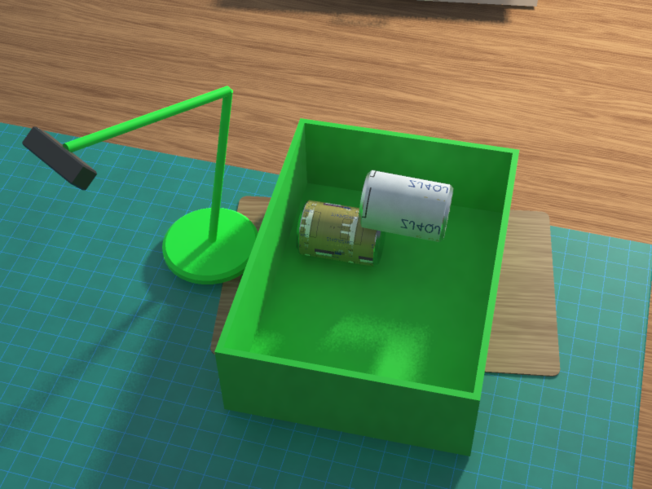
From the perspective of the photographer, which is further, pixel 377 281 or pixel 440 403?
pixel 377 281

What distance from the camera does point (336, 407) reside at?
119.7 centimetres

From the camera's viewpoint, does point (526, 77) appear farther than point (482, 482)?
Yes

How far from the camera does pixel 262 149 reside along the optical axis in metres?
2.815

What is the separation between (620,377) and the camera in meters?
1.282

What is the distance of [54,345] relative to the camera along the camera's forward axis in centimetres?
132.8

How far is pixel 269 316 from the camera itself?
4.419 feet

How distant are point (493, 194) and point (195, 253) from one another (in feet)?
1.374

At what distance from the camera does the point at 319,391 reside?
118.1 centimetres

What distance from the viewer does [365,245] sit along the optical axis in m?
1.350

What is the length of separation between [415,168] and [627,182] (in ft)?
4.724

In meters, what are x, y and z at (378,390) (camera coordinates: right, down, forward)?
(0.058, 0.163, 1.152)

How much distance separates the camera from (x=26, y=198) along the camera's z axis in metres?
1.502

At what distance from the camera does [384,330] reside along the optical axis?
1.329 metres

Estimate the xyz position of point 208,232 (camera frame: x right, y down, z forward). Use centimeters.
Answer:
(-16.2, -1.6, 142.5)

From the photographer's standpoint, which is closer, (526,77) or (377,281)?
(377,281)

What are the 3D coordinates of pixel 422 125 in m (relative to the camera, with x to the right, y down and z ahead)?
(0.267, -0.330, 2.868)

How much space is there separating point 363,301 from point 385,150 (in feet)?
0.708

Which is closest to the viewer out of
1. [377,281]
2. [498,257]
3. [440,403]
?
[440,403]

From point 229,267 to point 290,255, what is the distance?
3.47 inches

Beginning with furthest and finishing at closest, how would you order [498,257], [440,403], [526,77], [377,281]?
[526,77] > [377,281] > [498,257] > [440,403]

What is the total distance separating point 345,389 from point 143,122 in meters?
0.380

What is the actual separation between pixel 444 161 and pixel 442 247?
0.117 m
